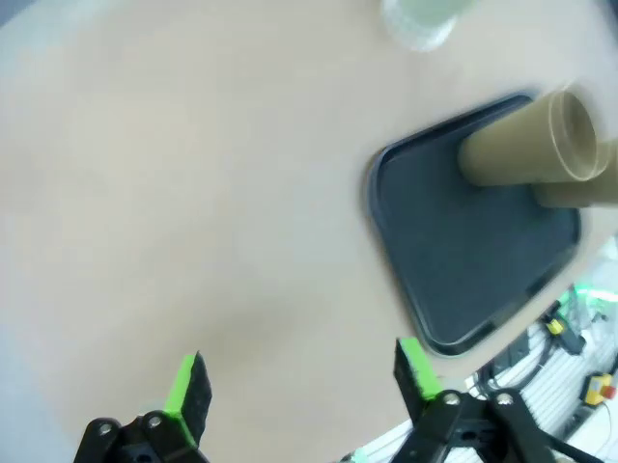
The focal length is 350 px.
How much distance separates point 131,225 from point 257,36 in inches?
9.41

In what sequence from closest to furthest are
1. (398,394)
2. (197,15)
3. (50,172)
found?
(50,172)
(197,15)
(398,394)

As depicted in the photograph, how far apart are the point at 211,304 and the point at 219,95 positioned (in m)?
0.21

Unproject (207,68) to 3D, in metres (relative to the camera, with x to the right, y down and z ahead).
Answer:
(-0.105, -0.173, 0.326)

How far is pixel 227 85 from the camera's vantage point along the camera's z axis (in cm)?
33.1

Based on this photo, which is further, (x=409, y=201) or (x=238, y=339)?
(x=409, y=201)

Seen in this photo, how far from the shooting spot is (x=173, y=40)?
0.32 meters

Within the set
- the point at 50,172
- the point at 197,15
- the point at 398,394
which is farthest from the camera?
the point at 398,394

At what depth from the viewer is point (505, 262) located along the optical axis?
408 millimetres

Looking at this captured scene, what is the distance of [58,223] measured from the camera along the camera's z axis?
0.30 meters

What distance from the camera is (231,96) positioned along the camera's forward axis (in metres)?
0.33

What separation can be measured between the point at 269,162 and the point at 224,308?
152 millimetres

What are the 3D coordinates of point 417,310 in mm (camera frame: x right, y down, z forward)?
(123, 84, 374)

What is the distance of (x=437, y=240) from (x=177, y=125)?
30.9 cm

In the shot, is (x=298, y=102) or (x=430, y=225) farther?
(x=430, y=225)

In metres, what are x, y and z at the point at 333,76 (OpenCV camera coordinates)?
(0.028, -0.173, 0.354)

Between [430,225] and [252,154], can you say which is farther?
[430,225]

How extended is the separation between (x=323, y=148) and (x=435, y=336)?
0.25m

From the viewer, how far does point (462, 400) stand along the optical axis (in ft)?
0.32

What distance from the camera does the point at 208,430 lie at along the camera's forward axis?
330 mm

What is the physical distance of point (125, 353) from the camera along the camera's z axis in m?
0.31

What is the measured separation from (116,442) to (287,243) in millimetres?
276

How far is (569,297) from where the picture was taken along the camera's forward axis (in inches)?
24.79
